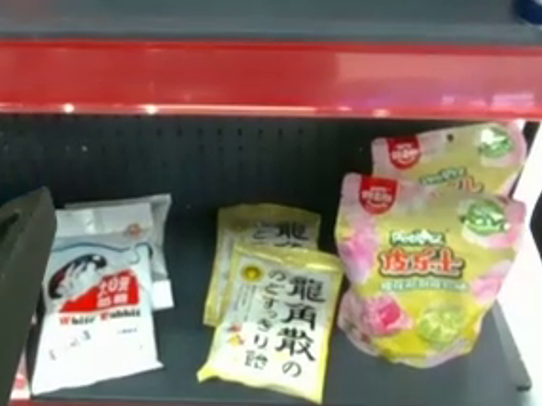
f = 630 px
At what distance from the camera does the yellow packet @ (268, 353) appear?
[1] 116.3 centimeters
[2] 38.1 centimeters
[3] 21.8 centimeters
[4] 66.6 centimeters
[4] 66.6 centimeters
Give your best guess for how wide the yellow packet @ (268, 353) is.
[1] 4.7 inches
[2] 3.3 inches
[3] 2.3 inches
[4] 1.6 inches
[1] 4.7 inches
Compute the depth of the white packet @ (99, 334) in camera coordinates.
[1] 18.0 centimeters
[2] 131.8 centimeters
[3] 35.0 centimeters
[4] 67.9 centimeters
[4] 67.9 centimeters
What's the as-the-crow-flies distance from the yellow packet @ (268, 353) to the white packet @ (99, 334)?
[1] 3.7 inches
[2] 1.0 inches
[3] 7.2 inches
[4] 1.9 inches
[3] 7.2 inches
